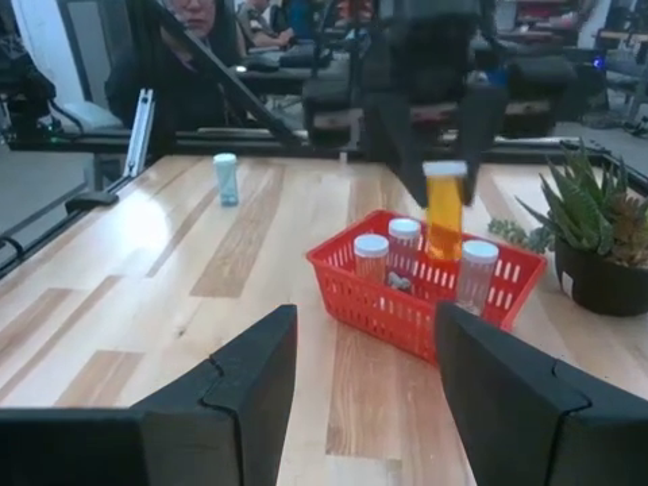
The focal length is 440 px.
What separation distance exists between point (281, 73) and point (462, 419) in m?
1.186

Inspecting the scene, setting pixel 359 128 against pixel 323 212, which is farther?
pixel 323 212

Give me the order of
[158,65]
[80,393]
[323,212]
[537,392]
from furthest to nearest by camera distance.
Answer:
[158,65] > [323,212] > [80,393] > [537,392]

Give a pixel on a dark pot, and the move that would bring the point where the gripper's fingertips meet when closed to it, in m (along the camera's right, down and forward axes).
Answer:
(617, 250), offset (0.207, -0.014, 0.213)

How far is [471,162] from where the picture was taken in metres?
0.287

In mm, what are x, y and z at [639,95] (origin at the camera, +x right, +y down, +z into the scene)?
(2551, -1197, 3501)

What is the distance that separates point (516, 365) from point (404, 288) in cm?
30.9

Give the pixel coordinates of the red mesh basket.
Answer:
[412, 300]

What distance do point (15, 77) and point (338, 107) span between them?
2.191ft

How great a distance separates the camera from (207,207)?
55.6cm

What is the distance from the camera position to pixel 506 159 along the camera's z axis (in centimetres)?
72.2

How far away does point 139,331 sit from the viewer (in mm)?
344

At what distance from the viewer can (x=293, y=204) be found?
565 mm

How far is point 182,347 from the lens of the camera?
329 mm

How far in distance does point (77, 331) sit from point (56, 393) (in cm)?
6.5

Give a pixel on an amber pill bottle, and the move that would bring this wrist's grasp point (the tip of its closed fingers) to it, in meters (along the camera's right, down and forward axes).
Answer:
(444, 218), offset (0.067, -0.035, 0.174)

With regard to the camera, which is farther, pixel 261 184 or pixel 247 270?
pixel 261 184

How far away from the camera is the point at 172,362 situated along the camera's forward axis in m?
0.314

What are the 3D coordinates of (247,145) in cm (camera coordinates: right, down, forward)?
(-12.9, -16.6, 74.5)

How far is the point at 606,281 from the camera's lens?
1.097 feet
